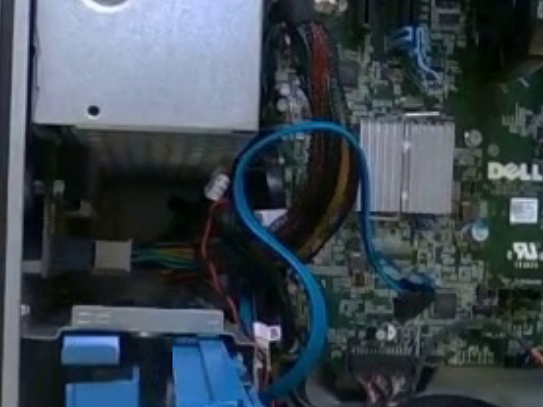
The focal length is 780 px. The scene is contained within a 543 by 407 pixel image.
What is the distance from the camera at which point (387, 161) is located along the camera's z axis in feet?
1.202

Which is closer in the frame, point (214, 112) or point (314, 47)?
point (214, 112)

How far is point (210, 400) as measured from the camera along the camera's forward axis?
0.170 metres

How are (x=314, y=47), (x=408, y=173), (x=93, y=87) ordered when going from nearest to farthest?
1. (x=93, y=87)
2. (x=314, y=47)
3. (x=408, y=173)

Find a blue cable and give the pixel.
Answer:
[304, 276]

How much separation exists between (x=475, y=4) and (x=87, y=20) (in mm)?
217

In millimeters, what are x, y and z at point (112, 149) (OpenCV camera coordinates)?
(-53, -18, 254)

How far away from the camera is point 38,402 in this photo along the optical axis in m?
0.231

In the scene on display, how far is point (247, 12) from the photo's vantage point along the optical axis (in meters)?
0.221

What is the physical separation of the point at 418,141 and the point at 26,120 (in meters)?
0.208

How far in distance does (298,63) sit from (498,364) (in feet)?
0.581

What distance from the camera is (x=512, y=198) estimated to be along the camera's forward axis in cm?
38.2

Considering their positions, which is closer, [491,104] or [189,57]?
[189,57]

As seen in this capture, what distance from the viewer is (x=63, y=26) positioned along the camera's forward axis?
21.3cm

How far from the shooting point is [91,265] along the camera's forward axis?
237 mm

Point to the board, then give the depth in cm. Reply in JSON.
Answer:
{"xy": [512, 116], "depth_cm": 38.5}

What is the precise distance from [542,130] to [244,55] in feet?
0.698

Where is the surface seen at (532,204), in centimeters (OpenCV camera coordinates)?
(12.0, 0.2, 38.3)

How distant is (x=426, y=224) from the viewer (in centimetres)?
37.4
